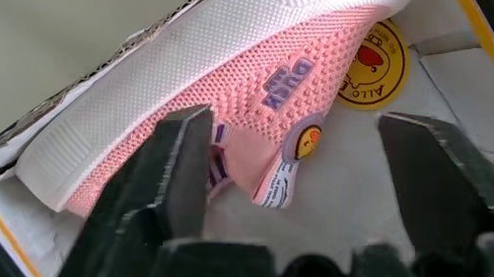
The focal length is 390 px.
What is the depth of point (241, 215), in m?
0.186
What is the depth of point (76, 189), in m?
0.114
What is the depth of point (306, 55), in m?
0.126
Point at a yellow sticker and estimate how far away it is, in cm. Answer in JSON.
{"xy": [378, 68], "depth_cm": 18.9}
